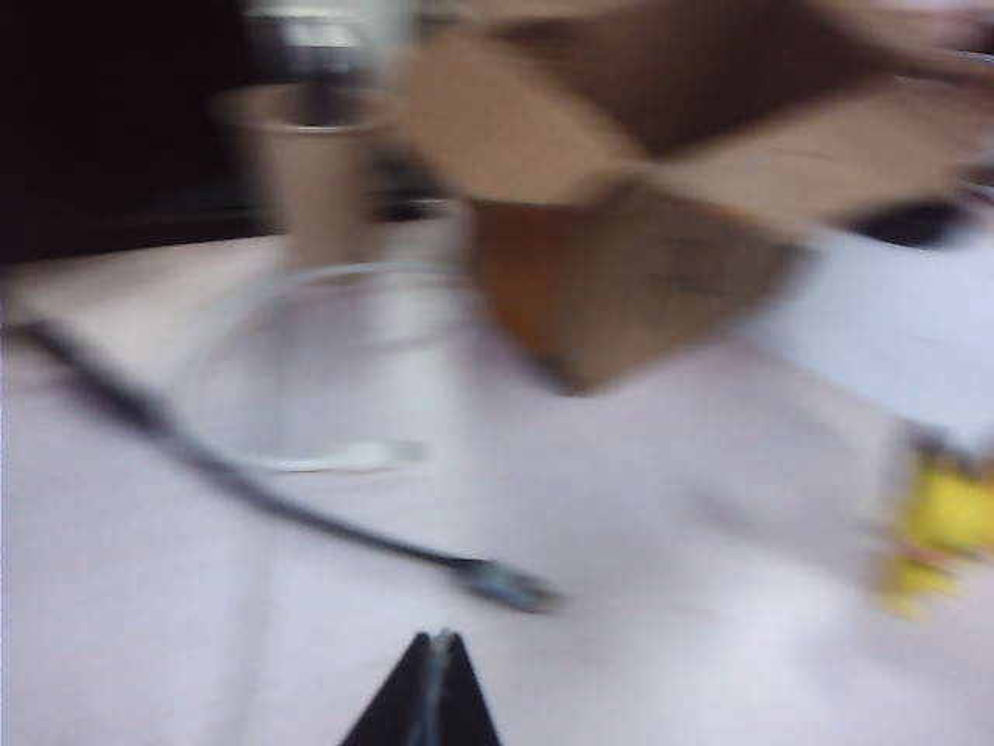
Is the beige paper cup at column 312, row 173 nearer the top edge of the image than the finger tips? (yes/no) yes
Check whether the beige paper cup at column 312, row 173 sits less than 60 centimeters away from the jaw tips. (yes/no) yes
